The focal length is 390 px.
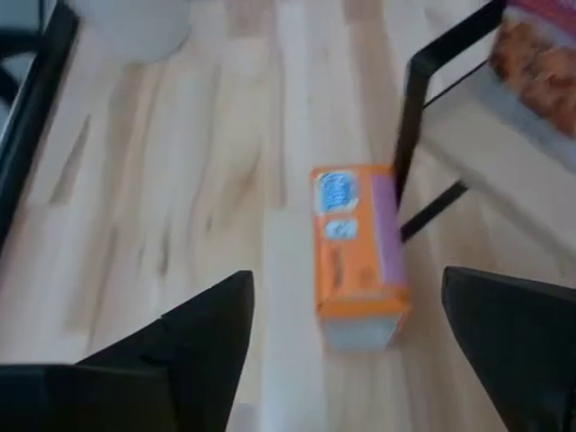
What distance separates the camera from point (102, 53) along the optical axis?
17.77 inches

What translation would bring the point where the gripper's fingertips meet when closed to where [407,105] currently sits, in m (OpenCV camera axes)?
(0.032, -0.065, 0.048)

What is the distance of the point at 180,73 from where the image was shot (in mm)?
420

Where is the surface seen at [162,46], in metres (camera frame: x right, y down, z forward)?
(-0.134, -0.182, 0.425)

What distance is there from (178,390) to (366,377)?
8.53 inches

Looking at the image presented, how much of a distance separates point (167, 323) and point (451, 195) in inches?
11.13

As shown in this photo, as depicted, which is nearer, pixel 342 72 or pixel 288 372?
pixel 288 372

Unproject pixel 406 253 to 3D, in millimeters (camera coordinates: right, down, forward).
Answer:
(90, 29, 291)

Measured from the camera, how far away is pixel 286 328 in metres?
0.277

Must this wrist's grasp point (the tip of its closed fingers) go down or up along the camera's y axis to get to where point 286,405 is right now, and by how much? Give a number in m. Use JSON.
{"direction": "down", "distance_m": 0.104}

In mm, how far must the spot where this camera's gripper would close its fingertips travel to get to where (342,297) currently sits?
49

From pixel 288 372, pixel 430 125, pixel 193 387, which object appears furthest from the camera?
pixel 288 372

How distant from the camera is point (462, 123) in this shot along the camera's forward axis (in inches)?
6.37

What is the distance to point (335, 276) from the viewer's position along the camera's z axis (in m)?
0.160

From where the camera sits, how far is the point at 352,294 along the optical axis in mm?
155

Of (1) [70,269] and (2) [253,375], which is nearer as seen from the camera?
(2) [253,375]

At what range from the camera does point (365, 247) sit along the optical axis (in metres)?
0.163

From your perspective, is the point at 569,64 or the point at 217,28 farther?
the point at 217,28

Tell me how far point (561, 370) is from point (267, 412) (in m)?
0.226

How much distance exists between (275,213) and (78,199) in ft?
0.590

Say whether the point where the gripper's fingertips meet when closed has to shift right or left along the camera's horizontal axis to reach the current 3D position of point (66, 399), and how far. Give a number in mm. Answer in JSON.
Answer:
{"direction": "left", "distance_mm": 39}

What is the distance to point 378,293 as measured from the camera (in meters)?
0.154

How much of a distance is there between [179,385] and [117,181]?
1.089 ft

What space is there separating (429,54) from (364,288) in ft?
0.302

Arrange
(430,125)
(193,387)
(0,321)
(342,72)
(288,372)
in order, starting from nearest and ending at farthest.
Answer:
1. (193,387)
2. (430,125)
3. (288,372)
4. (0,321)
5. (342,72)

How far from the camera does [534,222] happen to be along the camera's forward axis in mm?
138

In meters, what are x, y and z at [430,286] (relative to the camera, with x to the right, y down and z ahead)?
(0.104, 0.051, 0.277)
